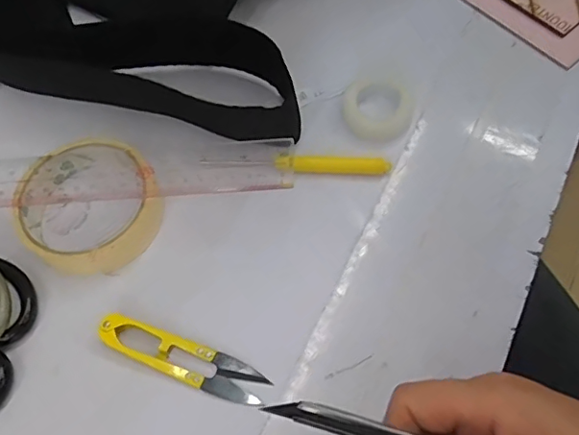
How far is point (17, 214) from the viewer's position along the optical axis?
1.106 feet

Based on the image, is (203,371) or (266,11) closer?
(203,371)

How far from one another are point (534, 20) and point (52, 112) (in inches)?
14.88

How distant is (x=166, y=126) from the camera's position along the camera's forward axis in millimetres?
391

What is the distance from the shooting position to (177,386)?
12.13 inches

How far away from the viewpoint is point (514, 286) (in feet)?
1.07

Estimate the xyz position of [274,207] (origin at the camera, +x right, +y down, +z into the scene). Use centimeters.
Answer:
(-1.0, -0.6, 35.1)

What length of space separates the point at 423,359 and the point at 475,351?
3.1cm

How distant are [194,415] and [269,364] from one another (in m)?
0.05

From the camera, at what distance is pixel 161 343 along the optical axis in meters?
0.32

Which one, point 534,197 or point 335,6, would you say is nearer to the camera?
point 534,197

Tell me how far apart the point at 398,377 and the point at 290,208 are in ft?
0.40

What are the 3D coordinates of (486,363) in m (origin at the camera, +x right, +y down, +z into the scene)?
(0.112, 0.083, 0.308)

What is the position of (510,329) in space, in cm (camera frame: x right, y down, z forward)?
(12.9, 6.6, 31.6)

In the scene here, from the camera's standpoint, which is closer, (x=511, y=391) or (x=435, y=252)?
(x=511, y=391)

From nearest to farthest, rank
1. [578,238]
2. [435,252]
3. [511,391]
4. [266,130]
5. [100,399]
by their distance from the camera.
1. [511,391]
2. [100,399]
3. [435,252]
4. [266,130]
5. [578,238]

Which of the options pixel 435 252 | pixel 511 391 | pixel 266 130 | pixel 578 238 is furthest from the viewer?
pixel 578 238

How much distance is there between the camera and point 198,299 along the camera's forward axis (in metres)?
0.33

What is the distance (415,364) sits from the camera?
1.010 ft

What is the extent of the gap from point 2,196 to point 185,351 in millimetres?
155

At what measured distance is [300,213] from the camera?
1.140 ft

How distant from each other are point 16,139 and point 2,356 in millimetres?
162

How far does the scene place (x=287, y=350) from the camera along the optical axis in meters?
0.32
